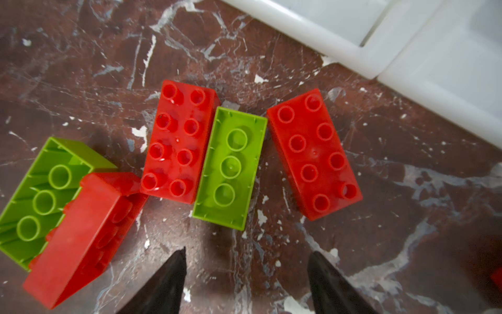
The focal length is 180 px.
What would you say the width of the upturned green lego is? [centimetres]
Around 3.1 cm, I'd say.
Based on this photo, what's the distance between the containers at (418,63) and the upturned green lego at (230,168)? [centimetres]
That's roughly 10.2 cm.
